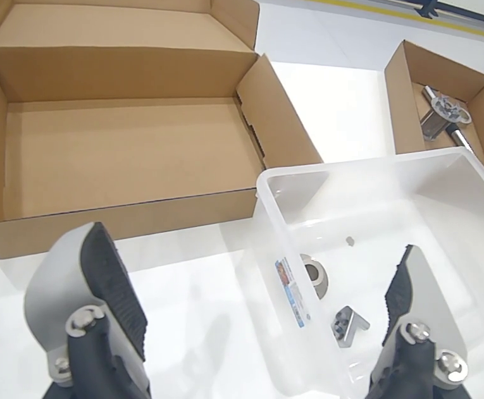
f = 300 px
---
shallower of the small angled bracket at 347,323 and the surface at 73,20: the small angled bracket at 347,323
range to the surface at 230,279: 30.6 cm
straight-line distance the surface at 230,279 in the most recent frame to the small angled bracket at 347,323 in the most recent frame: 12.5 cm
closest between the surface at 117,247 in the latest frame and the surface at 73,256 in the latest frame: the surface at 73,256 in the latest frame
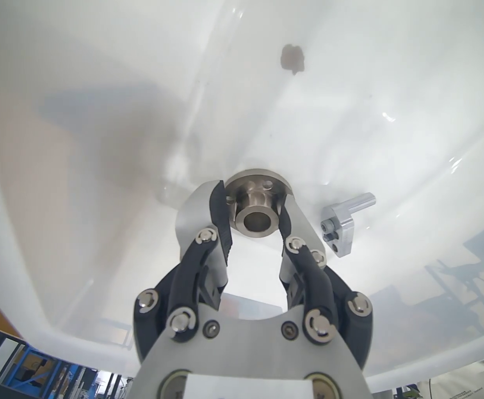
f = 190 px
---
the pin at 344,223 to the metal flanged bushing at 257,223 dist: 6.1 cm
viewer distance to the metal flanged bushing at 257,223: 13.2 cm
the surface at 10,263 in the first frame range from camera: 26.7 cm
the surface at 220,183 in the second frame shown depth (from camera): 12.5 cm
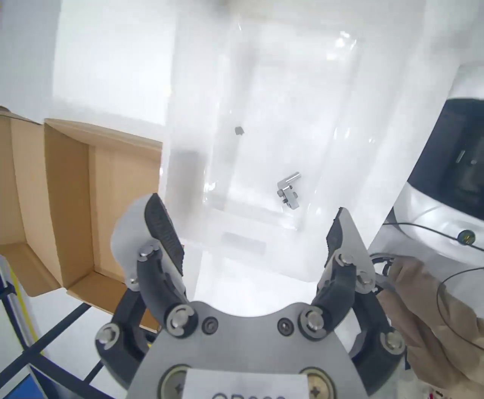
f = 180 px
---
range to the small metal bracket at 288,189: 24.0 cm
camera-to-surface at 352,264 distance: 8.0 cm
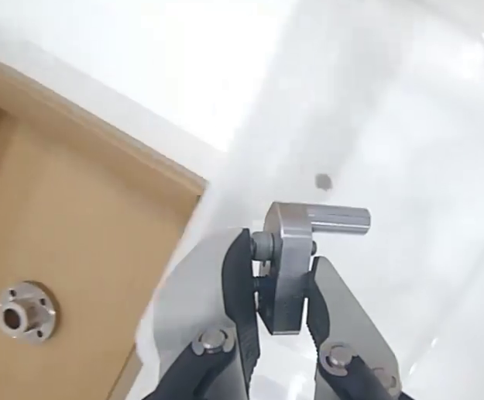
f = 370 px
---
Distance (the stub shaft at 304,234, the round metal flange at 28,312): 28.6 cm
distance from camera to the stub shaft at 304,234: 12.5 cm
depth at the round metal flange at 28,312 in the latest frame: 30.7 cm
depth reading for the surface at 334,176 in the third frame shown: 24.4 cm
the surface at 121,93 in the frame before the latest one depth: 25.7 cm
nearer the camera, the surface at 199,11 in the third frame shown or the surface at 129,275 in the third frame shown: the surface at 129,275 in the third frame shown
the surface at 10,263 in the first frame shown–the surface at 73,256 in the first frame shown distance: 24.9 cm
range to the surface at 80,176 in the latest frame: 30.4 cm
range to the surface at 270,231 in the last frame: 13.7 cm
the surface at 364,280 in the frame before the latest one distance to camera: 7.7 cm
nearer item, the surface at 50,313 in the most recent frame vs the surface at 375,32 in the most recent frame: the surface at 375,32 in the most recent frame
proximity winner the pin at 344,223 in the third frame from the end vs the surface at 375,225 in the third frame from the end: the pin at 344,223 in the third frame from the end
